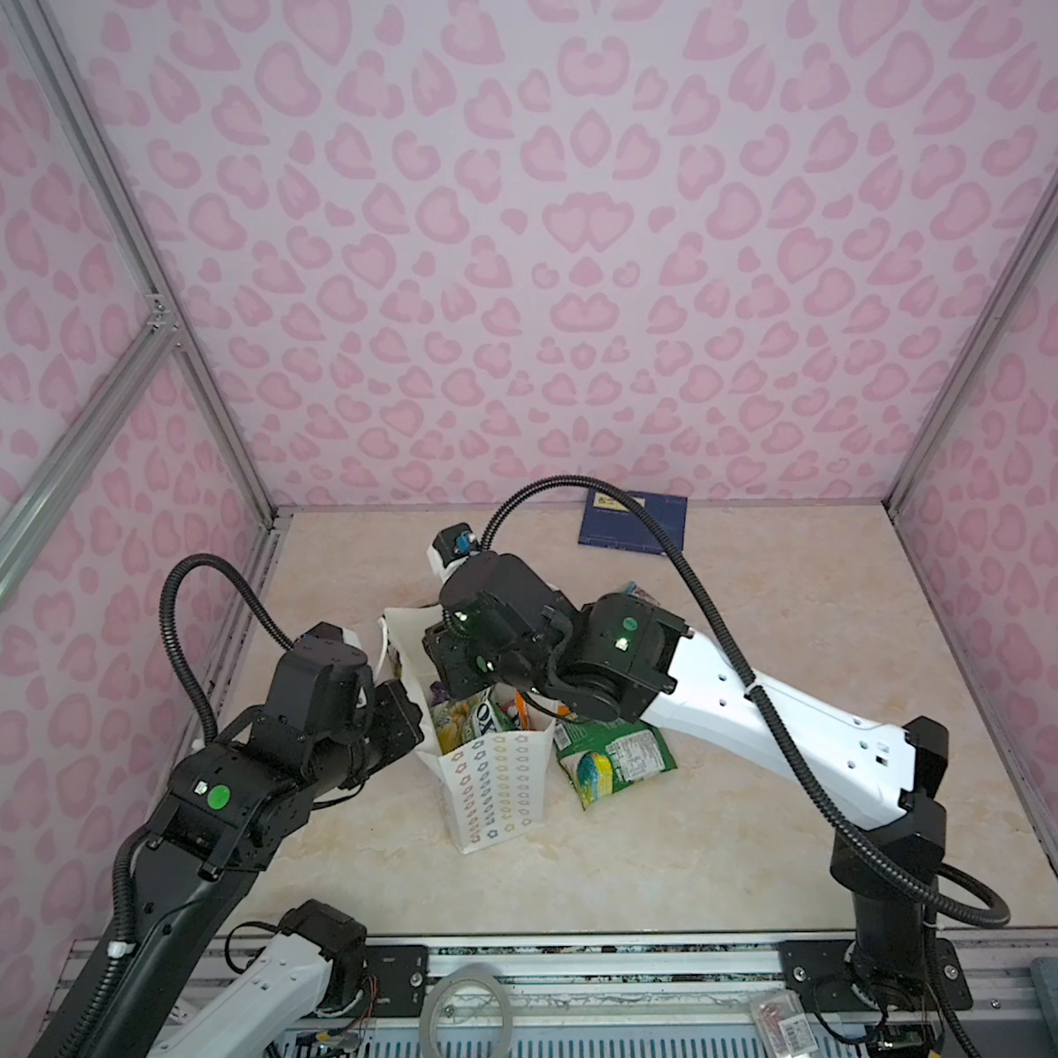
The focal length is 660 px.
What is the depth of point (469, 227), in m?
0.892
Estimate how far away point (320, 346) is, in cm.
101.2
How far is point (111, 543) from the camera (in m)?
0.854
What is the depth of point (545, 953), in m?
0.774
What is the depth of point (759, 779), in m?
0.906
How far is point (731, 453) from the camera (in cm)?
117.9
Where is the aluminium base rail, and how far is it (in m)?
(672, 995), 0.743 m
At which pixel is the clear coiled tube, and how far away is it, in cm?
(485, 976), 70.8 cm
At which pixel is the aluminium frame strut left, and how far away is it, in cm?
(152, 331), 90.2 cm
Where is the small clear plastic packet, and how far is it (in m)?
(781, 1024), 0.699 m
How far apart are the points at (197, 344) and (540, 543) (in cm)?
61.3
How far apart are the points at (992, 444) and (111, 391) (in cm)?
124.1
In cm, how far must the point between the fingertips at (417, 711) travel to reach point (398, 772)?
8.1
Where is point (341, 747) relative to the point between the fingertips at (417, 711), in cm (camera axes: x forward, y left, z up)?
-16.5, 3.0, 0.7
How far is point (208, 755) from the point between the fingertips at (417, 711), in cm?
26.3
